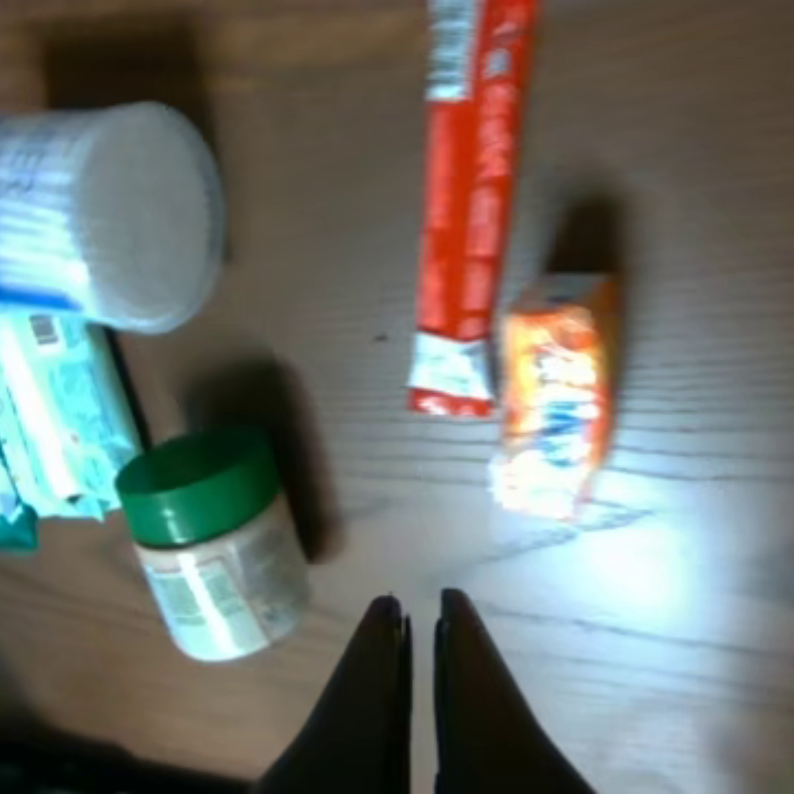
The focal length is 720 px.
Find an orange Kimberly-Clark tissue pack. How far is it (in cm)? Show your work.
Position in the image: (559, 327)
Endpoints: (503, 390), (608, 399)
Size in pixels = sqrt((608 - 503)^2 + (399 - 390)^2) = 105 px
Actual size ≈ 3.3 cm
Depth = focal length * actual size / size in pixels = 720 * 3.3 / 105 = 22.6 cm
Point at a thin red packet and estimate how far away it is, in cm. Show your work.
Position in the image: (462, 129)
Endpoints: (425, 204), (509, 209)
Size in pixels = sqrt((509 - 425)^2 + (209 - 204)^2) = 84 px
Actual size ≈ 2.9 cm
Depth = focal length * actual size / size in pixels = 720 * 2.9 / 84 = 24.9 cm
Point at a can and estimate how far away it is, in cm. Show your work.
Position in the image: (65, 212)
Endpoints: (61, 113), (61, 309)
Size in pixels = 309 - 113 = 196 px
Actual size ≈ 6.5 cm
Depth = focal length * actual size / size in pixels = 720 * 6.5 / 196 = 23.9 cm
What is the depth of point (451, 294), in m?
0.263
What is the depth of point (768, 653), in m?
0.287
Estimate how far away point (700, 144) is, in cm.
22.7
